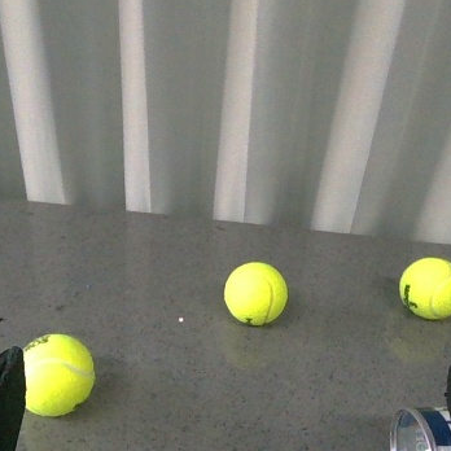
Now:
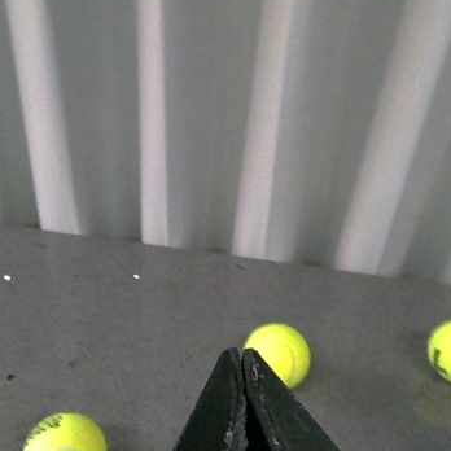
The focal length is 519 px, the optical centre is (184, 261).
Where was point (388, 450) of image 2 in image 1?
[363, 372]
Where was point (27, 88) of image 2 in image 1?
[13, 56]
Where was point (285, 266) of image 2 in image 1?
[264, 227]
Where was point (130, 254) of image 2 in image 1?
[114, 219]
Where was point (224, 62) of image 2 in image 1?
[200, 26]
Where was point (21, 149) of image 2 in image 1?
[7, 120]
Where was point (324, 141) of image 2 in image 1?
[296, 101]
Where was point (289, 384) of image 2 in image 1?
[267, 315]
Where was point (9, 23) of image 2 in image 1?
out of view
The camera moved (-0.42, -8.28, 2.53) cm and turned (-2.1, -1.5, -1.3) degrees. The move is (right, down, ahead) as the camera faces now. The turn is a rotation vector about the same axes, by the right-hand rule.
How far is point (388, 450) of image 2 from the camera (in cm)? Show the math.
In image 1: (363, 372)
Lens distortion: small
Corrected for the turn = (363, 372) rotated by (2.1, 1.5, 1.3) degrees = (375, 357)
Shift in y = 357 - 450 = -93 px
Pixels from centre = 357 - 261 = 96 px
Depth = (focal length * move down - pixels from centre * move ahead) / shift = (519 * (-8.28) - 96 * 2.53) / (-93) = (-4297.32 - 242.88) / (-93) = -4540.2 / (-93) = 48.8 cm
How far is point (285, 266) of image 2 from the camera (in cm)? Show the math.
In image 1: (264, 227)
Lens distortion: small
Corrected for the turn = (264, 227) rotated by (2.1, 1.5, 1.3) degrees = (279, 210)
Shift in y = 210 - 266 = -56 px
Pixels from centre = 210 - 261 = -51 px
Depth = (focal length * move down - pixels from centre * move ahead) / shift = (519 * (-8.28) - (-51) * 2.53) / (-56) = (-4297.32 - (-129.03)) / (-56) = -4168.29 / (-56) = 74.4 cm
